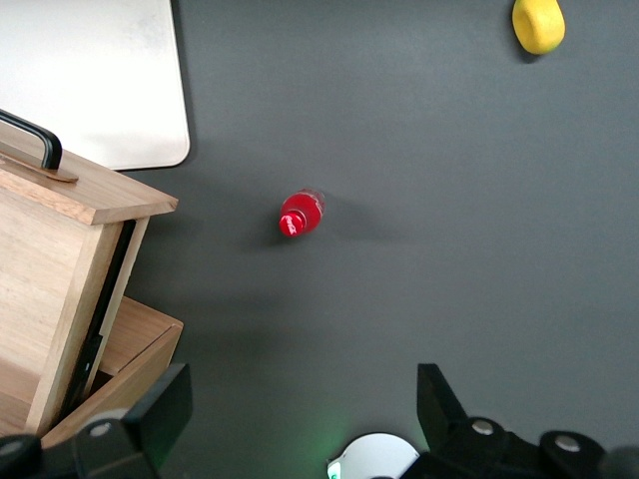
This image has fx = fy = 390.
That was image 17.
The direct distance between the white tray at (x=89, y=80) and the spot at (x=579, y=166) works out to 76.2 centimeters.
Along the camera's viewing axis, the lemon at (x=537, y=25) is 49.5 centimeters out.
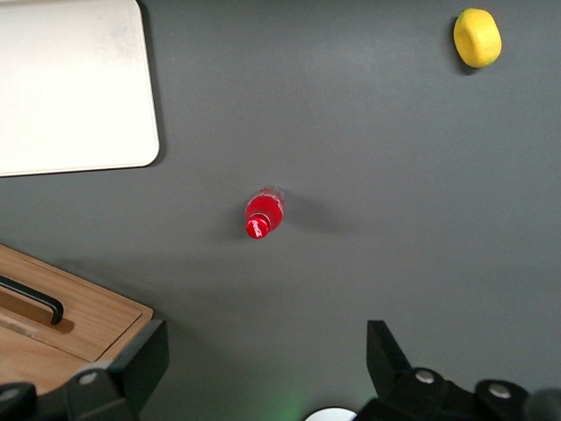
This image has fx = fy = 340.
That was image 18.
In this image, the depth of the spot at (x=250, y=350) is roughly 64.7 centimeters.
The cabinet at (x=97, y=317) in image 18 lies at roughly 55.9 centimeters from the camera.
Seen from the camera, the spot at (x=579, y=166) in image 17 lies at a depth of 57.9 centimeters.
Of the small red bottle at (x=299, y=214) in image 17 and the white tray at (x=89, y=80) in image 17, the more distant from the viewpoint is the white tray.
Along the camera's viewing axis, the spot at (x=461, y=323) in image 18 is 62.3 centimeters out.
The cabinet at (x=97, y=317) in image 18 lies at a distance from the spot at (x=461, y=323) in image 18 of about 64.4 centimeters.
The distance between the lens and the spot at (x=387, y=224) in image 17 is 61.3 centimeters.
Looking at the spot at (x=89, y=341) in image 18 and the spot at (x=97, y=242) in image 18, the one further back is the spot at (x=97, y=242) in image 18.
